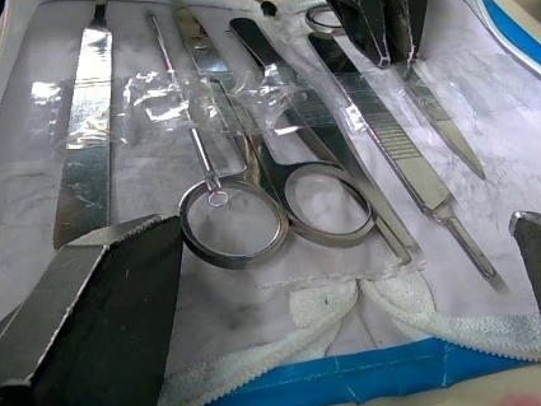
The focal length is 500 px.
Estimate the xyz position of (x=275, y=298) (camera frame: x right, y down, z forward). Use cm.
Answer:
(0.1, 1.9, 9.9)

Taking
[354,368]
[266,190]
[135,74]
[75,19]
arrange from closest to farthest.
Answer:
[354,368], [266,190], [135,74], [75,19]

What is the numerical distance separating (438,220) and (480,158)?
0.025m

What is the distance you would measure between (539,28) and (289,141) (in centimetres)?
11.5

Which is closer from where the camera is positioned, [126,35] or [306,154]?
[306,154]

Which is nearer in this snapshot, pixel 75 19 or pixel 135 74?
pixel 135 74

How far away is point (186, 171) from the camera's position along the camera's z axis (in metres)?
0.124

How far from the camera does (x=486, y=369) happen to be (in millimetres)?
87

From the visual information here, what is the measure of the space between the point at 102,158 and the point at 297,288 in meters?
0.061

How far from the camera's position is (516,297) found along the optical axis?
96 millimetres

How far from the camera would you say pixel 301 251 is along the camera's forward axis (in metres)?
0.107

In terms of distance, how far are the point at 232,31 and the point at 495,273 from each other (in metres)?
0.123

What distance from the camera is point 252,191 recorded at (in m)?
0.118

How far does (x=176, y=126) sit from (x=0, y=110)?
0.051 metres

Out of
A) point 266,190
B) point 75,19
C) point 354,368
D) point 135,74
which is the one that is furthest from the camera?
point 75,19

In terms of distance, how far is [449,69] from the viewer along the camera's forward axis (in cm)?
15.4

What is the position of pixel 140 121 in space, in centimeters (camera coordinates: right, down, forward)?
(-3.5, -2.2, 13.6)

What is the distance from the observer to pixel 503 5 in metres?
0.194

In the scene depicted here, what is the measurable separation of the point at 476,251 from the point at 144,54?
12.1cm

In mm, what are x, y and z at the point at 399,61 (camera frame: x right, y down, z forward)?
(41, -45, 158)

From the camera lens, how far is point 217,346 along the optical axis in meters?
0.092

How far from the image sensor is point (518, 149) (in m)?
0.126

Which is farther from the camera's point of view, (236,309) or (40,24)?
(40,24)
